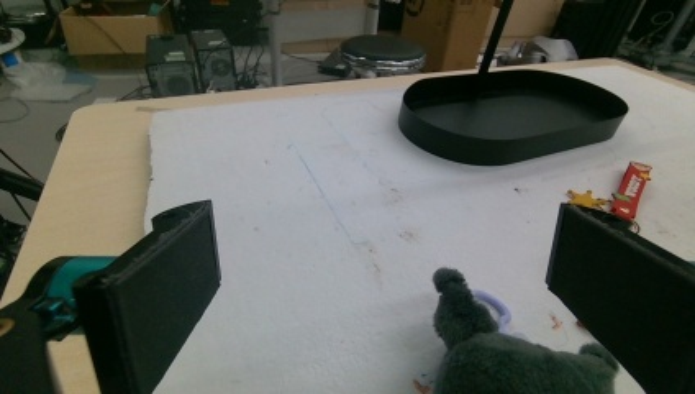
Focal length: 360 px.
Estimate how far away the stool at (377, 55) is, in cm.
124.3
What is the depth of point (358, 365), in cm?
18.8
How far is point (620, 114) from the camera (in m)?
0.429
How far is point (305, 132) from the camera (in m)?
0.379
